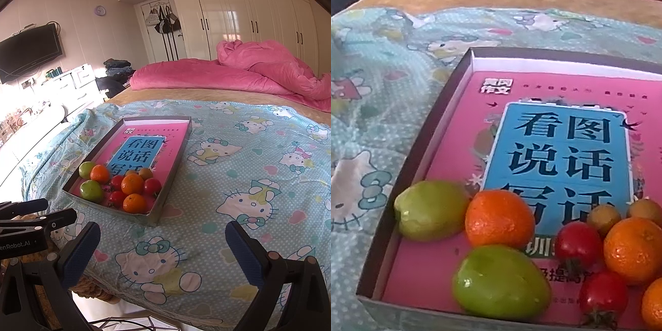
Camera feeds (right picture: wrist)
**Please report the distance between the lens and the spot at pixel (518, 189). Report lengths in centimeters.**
Roughly 29.0 centimeters.

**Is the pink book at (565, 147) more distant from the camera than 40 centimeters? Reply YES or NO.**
NO.

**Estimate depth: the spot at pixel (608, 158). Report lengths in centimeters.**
Depth: 31.0 centimeters.

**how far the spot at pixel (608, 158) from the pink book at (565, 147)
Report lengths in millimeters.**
Close to 37 millimeters.

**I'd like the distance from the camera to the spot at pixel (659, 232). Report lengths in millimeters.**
218 millimeters or so.

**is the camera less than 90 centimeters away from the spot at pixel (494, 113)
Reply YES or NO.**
YES.

